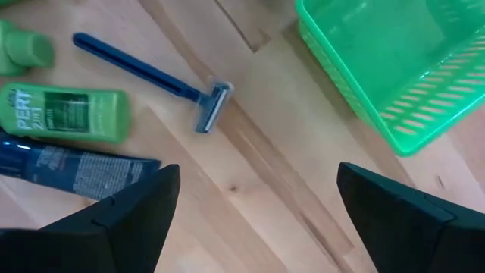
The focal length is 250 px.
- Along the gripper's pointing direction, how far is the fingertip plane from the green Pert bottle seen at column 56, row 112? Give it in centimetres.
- 6.1 centimeters
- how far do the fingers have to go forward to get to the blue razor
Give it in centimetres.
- 8.4 centimeters
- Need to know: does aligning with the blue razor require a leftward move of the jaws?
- Yes
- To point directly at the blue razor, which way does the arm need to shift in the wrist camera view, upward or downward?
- Up
